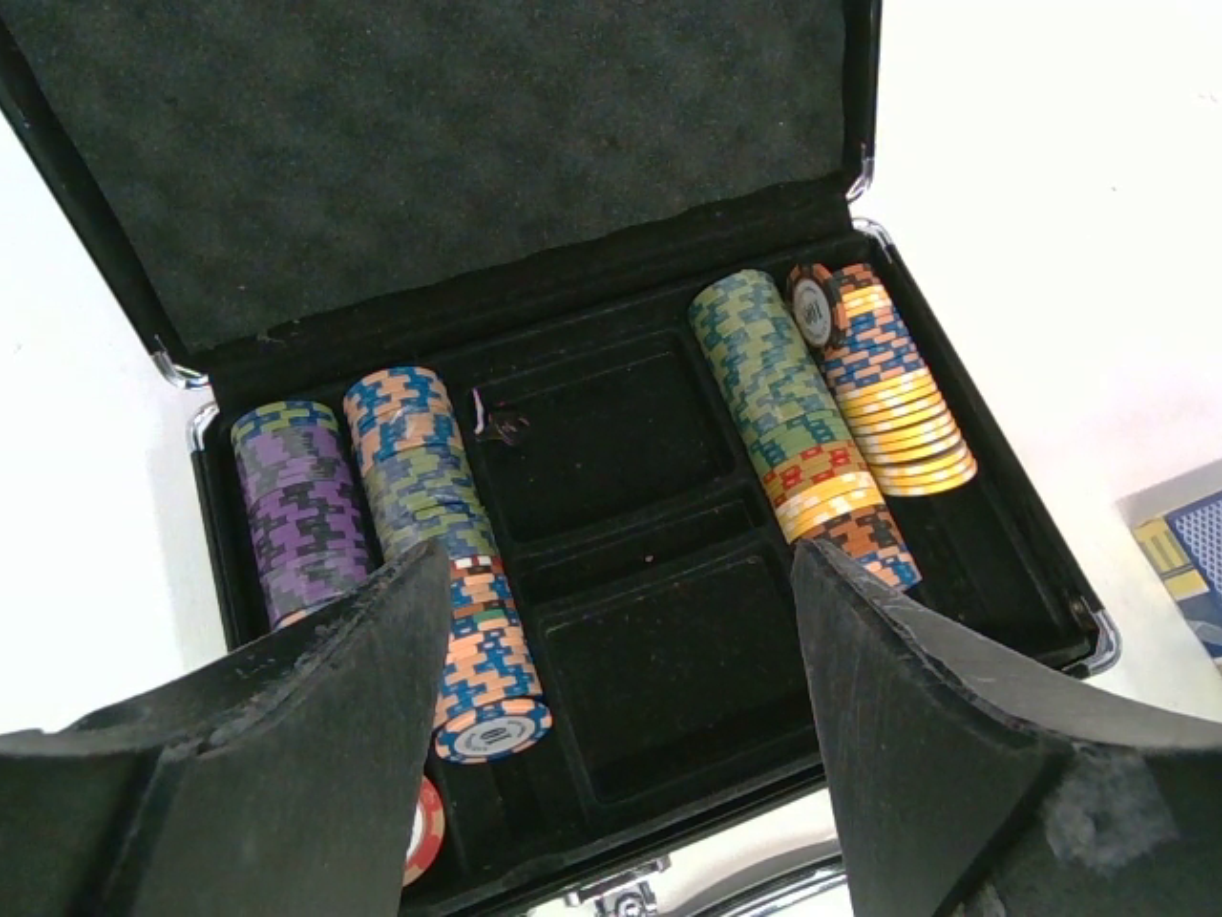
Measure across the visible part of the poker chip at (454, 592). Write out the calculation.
Real span: about 14.6 cm
Edges: (392, 369), (500, 756)
Apparent span = sqrt((500 - 392)^2 + (756 - 369)^2) = 402 px
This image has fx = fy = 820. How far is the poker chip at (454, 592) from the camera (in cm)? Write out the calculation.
Distance from the camera = focal length * real span / apparent span = 820 * 14.6 / 402 = 29.8 cm
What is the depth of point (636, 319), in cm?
34.2
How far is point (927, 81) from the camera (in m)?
0.440
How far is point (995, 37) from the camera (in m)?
0.456
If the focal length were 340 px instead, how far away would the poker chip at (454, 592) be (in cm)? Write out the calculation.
Distance from the camera = focal length * real span / apparent span = 340 * 14.6 / 402 = 12.3 cm
